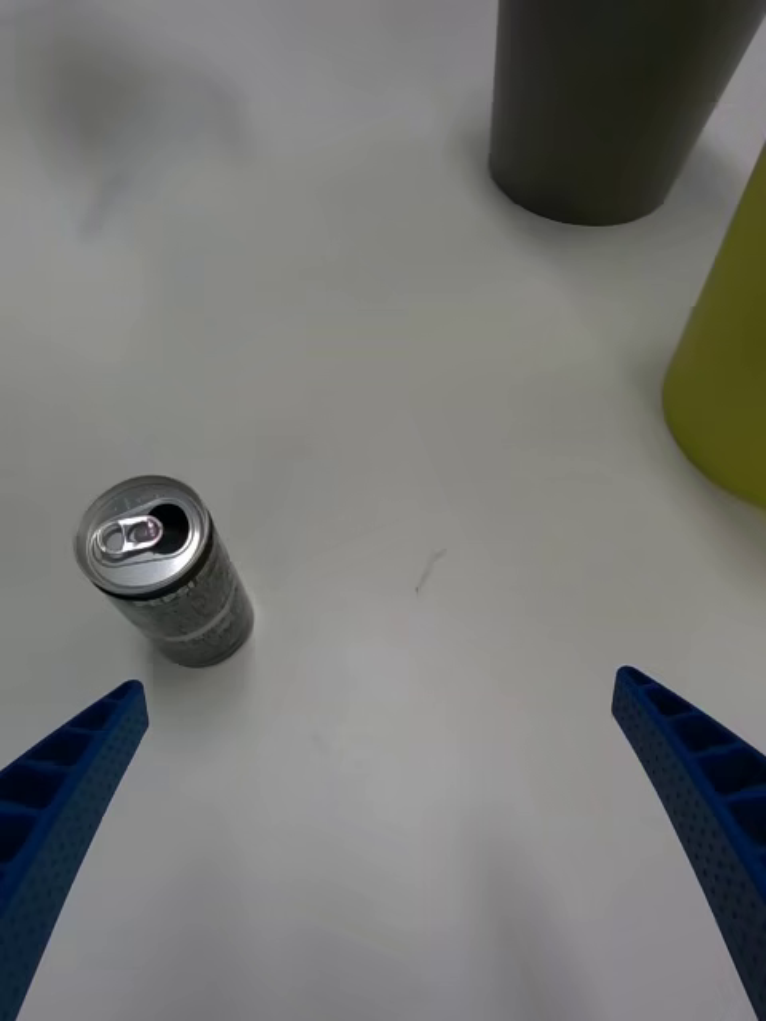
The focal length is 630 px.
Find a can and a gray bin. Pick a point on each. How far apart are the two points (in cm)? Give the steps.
Can: at (160, 567), depth ≈ 23.8 cm
Gray bin: at (616, 96), depth ≈ 41.1 cm
Difference across the image ≈ 38.3 cm
Depth difference = 41.1 - 23.8 = 17.3 cm
Distance = √(difference across the image² + depth difference²) = √(38.3² + 17.3²) = 42.0 cm
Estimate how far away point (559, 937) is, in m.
0.27
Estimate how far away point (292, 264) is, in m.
0.47
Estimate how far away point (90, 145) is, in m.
0.54
